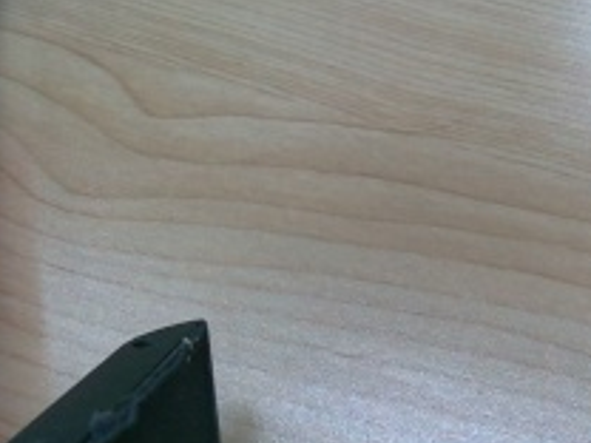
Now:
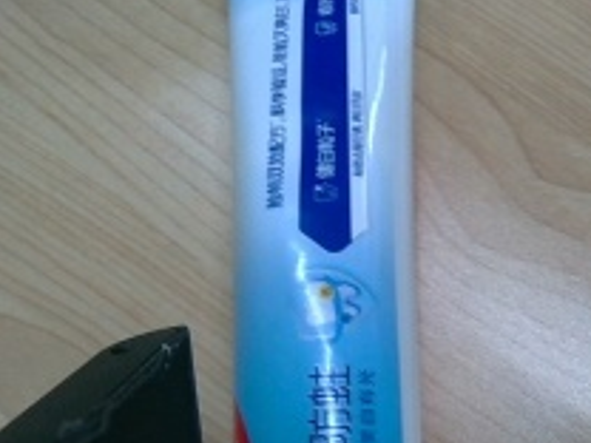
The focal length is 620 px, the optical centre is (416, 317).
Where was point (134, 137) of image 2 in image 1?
out of view
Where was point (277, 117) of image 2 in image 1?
out of view
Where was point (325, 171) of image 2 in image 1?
out of view
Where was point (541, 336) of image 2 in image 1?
[162, 271]
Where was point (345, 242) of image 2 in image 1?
out of view
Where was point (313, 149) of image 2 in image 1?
out of view
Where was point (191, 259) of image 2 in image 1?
out of view
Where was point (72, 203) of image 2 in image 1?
out of view
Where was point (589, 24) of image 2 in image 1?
out of view
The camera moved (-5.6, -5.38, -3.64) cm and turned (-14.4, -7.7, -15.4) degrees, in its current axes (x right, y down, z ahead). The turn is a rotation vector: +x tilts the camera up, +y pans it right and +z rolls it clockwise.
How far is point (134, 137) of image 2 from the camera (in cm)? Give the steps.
In image 1: out of view, so can't triangulate
Depth ≈ 17.1 cm
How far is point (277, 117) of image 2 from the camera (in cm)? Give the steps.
In image 1: out of view, so can't triangulate
Depth ≈ 14.1 cm
